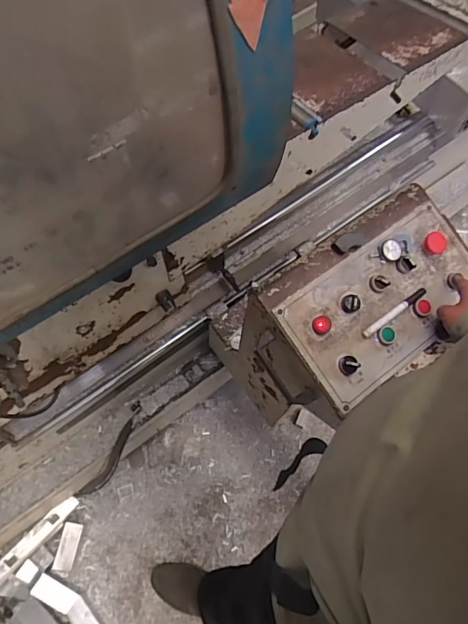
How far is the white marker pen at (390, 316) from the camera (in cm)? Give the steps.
Opposite edges: (362, 336), (425, 289)
Physical span across the view ≈ 12.8 cm
Span in pixels = √((425 − 362)² + (336 − 289)²) = 79 px
Focal length ≈ 460 px
Distance from the camera = focal length × physical span / span in pixels = 460 × 12.8 / 79 = 74.5 cm
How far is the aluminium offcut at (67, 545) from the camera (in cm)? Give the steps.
Opposite edges: (75, 523), (60, 573)
Physical span across the view ≈ 14.1 cm
Span in pixels = √((75 − 60)² + (573 − 523)²) = 52 px
Distance from the camera = focal length × physical span / span in pixels = 460 × 14.1 / 52 = 124.7 cm
